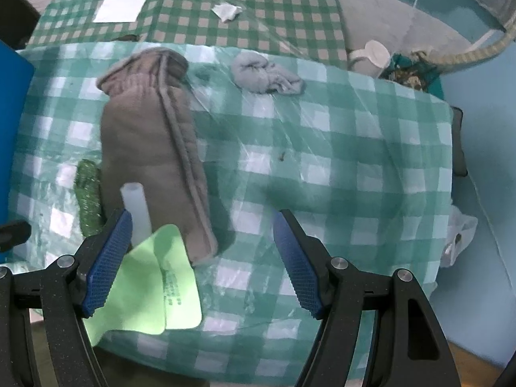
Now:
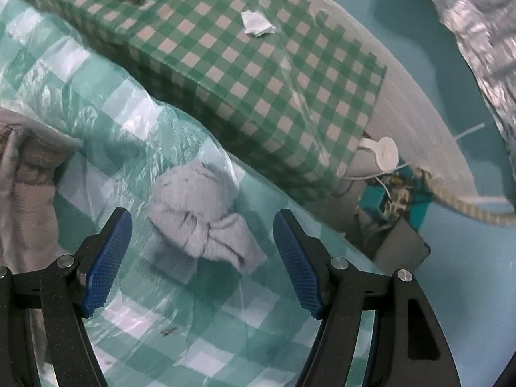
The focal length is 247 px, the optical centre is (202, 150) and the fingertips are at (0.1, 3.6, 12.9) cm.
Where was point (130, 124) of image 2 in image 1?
[202, 59]
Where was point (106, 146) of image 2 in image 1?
[196, 73]
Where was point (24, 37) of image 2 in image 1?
[108, 56]
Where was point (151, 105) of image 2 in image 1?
[207, 48]
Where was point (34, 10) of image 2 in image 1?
[103, 42]
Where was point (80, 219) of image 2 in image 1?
[199, 115]
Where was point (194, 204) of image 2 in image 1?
[254, 58]
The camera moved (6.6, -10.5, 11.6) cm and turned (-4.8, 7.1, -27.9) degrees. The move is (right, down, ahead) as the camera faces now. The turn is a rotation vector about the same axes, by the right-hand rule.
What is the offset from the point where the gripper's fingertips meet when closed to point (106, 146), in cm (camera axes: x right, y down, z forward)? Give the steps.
In image 1: (196, 73)
Lens distortion: small
Without the rotation = (196, 73) rotated by (4.8, -7.1, 27.9) degrees = (209, 49)
Parallax in x = 209 - 106 = 103 px
Pixels from centre = 209 - 202 = 7 px
Depth = (focal length · move right - pixels from centre · move ahead) / parallax = (247 · 6.6 - 7 · 11.6) / 103 = (1630.2 - 81.2) / 103 = 1549 / 103 = 15.0 cm
Right of the camera ≈ -6.2 cm
Down from the camera ≈ -0.3 cm
From the fingertips = (right, down, depth) - fingertips = (-6.2, -0.3, 15.0) - (0.1, 3.6, 12.9) = (-6.3, -3.9, 2.1) cm
If I closed now, would that point be between the fingertips? no
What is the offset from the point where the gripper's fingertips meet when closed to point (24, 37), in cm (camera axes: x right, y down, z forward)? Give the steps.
In image 1: (108, 56)
Lens distortion: too large to triangulate
Depth ≈ 14.4 cm
Right of the camera ≈ -14.3 cm
Down from the camera ≈ -9.0 cm
From the fingertips = (right, down, depth) - fingertips = (-14.3, -9.0, 14.4) - (0.1, 3.6, 12.9) = (-14.4, -12.6, 1.5) cm
If I closed now, would that point be between the fingertips? no
